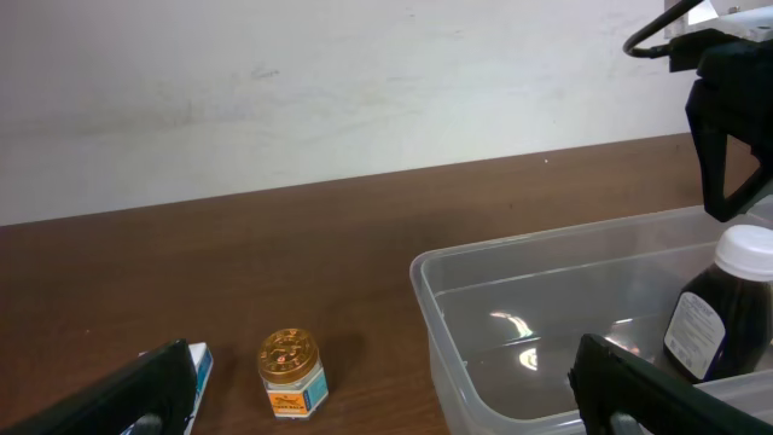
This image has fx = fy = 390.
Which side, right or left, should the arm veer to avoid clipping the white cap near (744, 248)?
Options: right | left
left
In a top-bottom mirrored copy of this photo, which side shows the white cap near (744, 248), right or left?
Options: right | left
right
